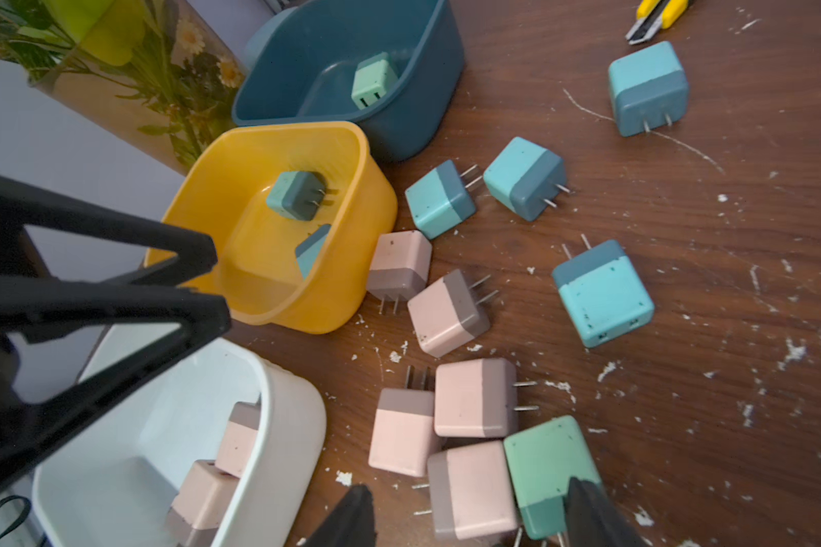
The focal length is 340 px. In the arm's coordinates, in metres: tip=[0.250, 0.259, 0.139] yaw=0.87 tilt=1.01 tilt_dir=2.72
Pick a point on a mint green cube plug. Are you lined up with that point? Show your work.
Mint green cube plug: pixel (546, 466)
Spot straight below the gripper: (534, 505)
Error right in the picture ~ 0.007 m
Error up in the picture ~ 0.016 m
Picture right, in the arm's axes = (cos(yaw), sin(yaw)) = (cos(0.87), sin(0.87)) = (0.645, 0.764)
Picture up, in the arm's axes = (-sin(yaw), cos(yaw)) = (-0.764, 0.645)
Move = error right * picture right + error up * picture up = 0.007 * (0.645, 0.764) + 0.016 * (-0.764, 0.645) = (-0.008, 0.016) m
New position = tip + move = (0.250, 0.259) + (-0.008, 0.016) = (0.242, 0.275) m
Distance to move = sqrt((-0.008)**2 + 0.016**2) = 0.018 m
Lined up (within 0.02 m)? 0.018 < 0.02, so yes
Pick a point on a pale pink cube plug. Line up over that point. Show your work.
Pale pink cube plug: pixel (475, 494)
Spot straight below the gripper: (534, 505)
Error right in the picture ~ -0.031 m
Error up in the picture ~ 0.004 m
Picture right, in the arm's axes = (cos(yaw), sin(yaw)) = (cos(0.87), sin(0.87)) = (0.645, 0.764)
Picture up, in the arm's axes = (-sin(yaw), cos(yaw)) = (-0.764, 0.645)
Move = error right * picture right + error up * picture up = -0.031 * (0.645, 0.764) + 0.004 * (-0.764, 0.645) = (-0.023, -0.021) m
New position = tip + move = (0.250, 0.259) + (-0.023, -0.021) = (0.227, 0.238) m
Distance to move = sqrt((-0.023)**2 + (-0.021)**2) = 0.031 m
Already lined up (within 0.02 m)? 0.031 >= 0.02, so no
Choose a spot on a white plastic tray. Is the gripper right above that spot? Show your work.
White plastic tray: pixel (293, 420)
Spot straight below the gripper: (534, 505)
Error right in the picture ~ -0.154 m
Error up in the picture ~ 0.044 m
Picture right, in the arm's axes = (cos(yaw), sin(yaw)) = (cos(0.87), sin(0.87)) = (0.645, 0.764)
Picture up, in the arm's axes = (-sin(yaw), cos(yaw)) = (-0.764, 0.645)
Move = error right * picture right + error up * picture up = -0.154 * (0.645, 0.764) + 0.044 * (-0.764, 0.645) = (-0.133, -0.089) m
New position = tip + move = (0.250, 0.259) + (-0.133, -0.089) = (0.117, 0.170) m
Distance to move = sqrt((-0.133)**2 + (-0.089)**2) = 0.160 m
Lined up (within 0.02 m)? 0.160 >= 0.02, so no
